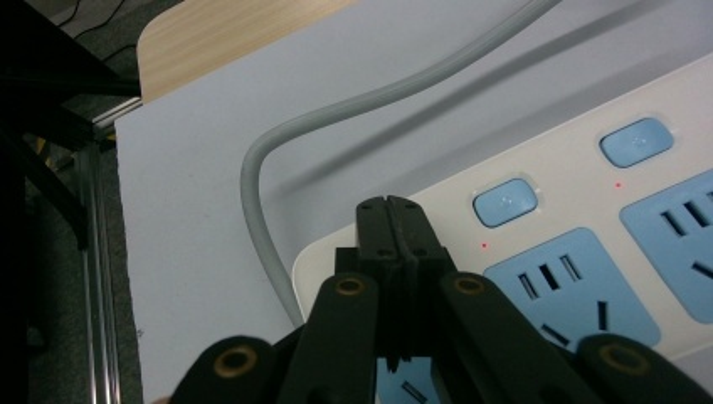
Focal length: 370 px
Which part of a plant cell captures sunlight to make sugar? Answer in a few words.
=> The chloroplast.
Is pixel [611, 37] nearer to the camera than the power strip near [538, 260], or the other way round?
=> The power strip near [538, 260].
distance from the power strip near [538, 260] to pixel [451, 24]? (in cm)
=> 12.1 cm.
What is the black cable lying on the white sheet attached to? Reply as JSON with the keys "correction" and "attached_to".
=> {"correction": "The cable on the white sheet is grey, not black.", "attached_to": "the power strip"}
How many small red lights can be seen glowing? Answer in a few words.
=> Two red lights.
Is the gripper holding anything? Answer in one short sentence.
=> No, its jaws look closed with nothing visibly held between them.
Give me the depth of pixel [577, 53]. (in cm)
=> 15.1 cm.
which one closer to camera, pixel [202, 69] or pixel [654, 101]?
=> Pixel [654, 101].
